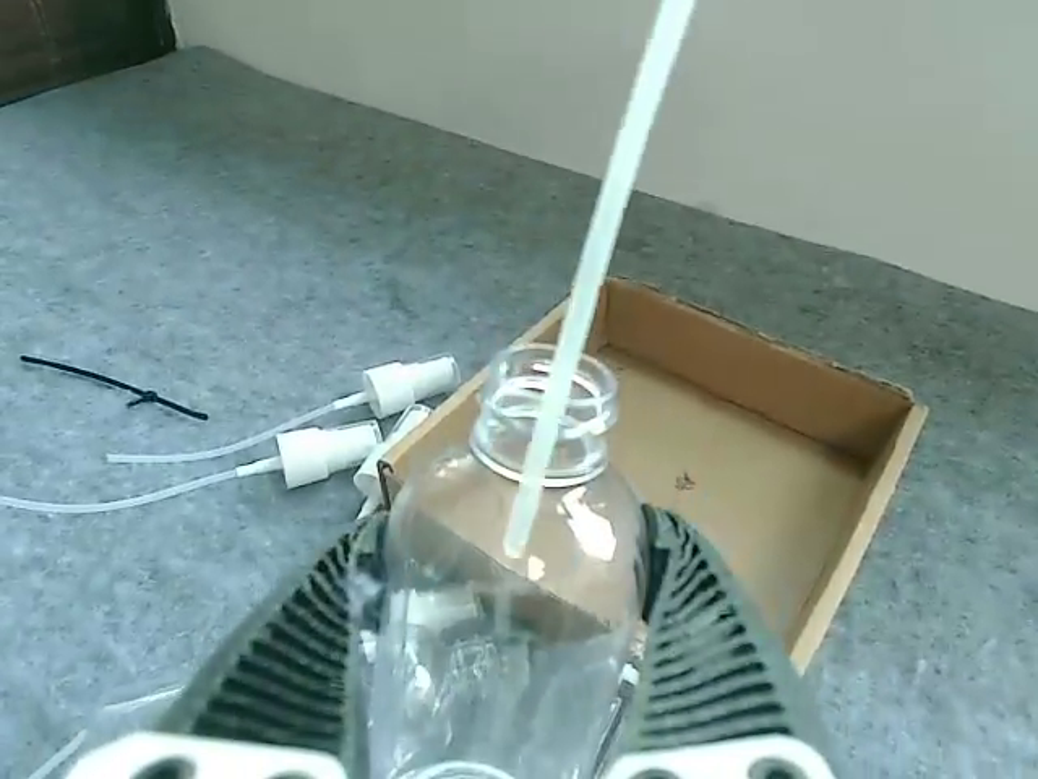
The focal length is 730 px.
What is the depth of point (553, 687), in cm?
11.3
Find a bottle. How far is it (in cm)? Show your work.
Position in the image: (503, 653)
Opposite edges: (382, 554), (642, 578)
Span in the image = √((642 - 382)² + (578 - 554)²) = 261 px
Real span ≈ 4.0 cm
Distance from the camera = focal length × real span / span in the image = 730 × 4.0 / 261 = 11.2 cm
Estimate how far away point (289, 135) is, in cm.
54.4
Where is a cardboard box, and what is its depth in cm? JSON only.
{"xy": [776, 447], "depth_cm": 32.5}
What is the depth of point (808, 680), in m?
0.250
